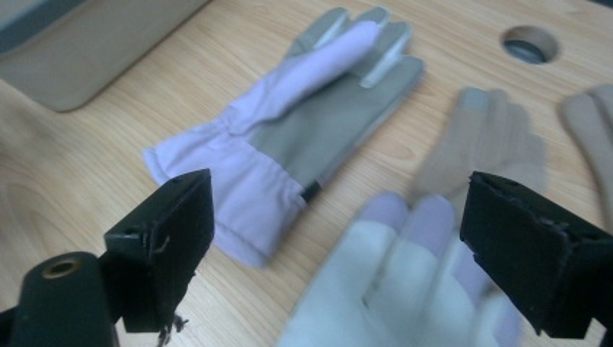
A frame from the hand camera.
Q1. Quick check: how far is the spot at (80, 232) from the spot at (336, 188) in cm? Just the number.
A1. 20

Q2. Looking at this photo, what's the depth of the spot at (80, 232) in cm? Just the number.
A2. 24

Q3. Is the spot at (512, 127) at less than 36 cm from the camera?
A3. Yes.

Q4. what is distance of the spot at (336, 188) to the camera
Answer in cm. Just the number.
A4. 24

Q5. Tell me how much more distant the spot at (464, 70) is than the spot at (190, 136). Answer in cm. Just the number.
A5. 6

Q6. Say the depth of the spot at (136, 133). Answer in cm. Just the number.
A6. 27

